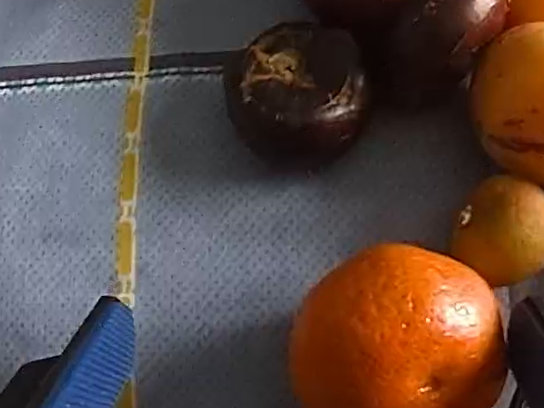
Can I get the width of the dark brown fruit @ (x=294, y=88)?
3.7 cm.

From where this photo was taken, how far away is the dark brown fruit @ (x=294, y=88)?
14.5 cm.

